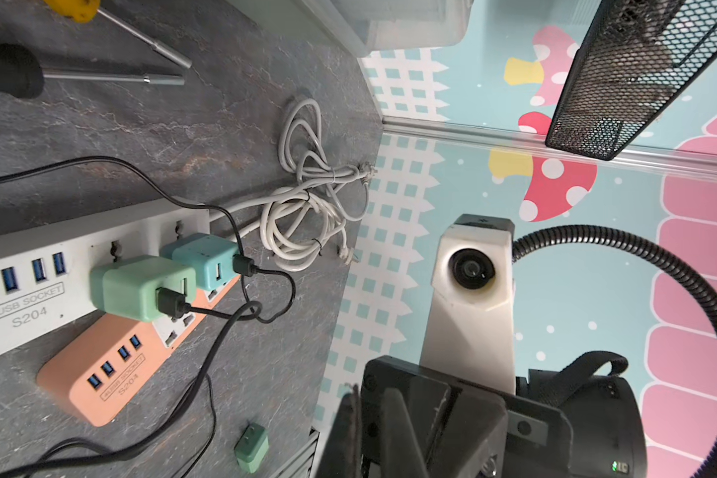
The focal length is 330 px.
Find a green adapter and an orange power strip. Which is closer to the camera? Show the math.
Green adapter: pixel (124, 282), depth: about 19.7 cm
Orange power strip: pixel (95, 375), depth: about 22.4 cm
Depths: 19.7 < 22.4
Answer: green adapter
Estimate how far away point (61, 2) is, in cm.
17.6
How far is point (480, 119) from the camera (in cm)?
78.0
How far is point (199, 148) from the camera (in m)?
0.306
